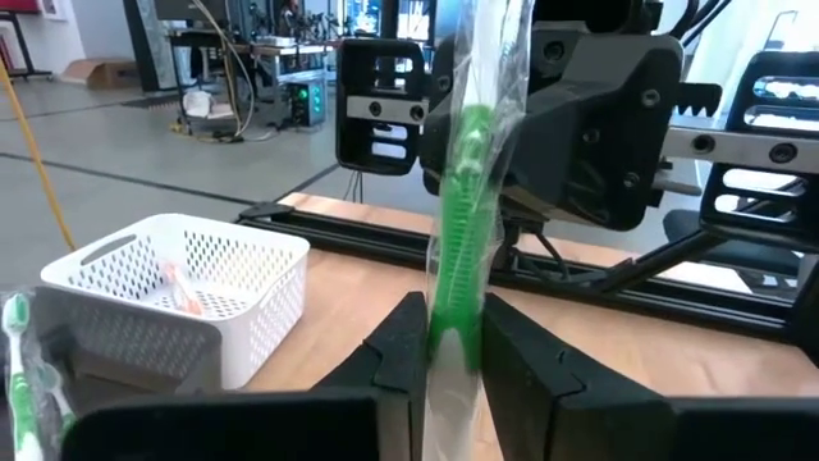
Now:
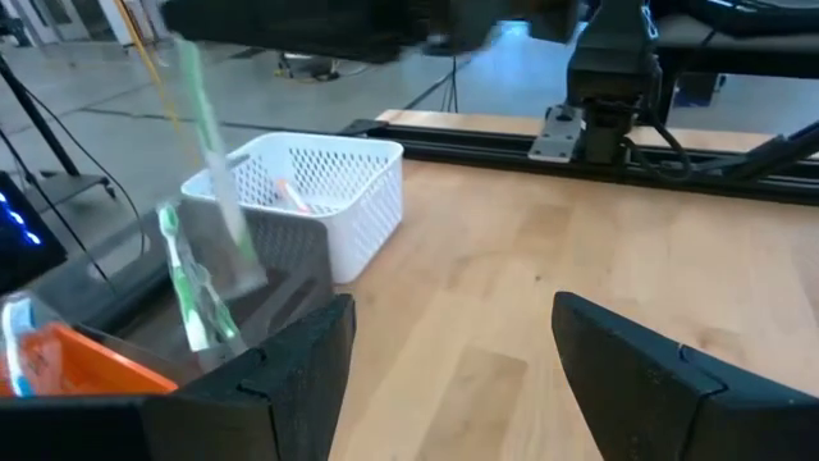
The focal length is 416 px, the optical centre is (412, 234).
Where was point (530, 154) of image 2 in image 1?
[431, 254]
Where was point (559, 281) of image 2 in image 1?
hidden
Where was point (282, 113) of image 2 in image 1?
[175, 171]
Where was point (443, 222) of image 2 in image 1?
[344, 319]
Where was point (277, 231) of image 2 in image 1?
[159, 330]
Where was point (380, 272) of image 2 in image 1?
[274, 375]
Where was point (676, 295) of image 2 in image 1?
hidden
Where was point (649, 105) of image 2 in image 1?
[533, 222]
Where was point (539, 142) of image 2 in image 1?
[439, 243]
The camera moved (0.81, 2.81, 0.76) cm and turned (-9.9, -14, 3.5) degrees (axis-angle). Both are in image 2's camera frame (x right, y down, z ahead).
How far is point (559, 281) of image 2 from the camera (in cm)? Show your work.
In image 1: hidden, so can't triangulate
Estimated depth ≈ 36.8 cm
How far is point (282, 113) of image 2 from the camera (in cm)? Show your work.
In image 1: (175, 171)
Lens distortion: small
Without the rotation = (175, 171) rotated by (9.9, 14, -3.5) degrees = (284, 116)
Disparity in y = 116 − 113 = 3 px, too small to triangulate
Estimated depth ≈ 347.2 cm
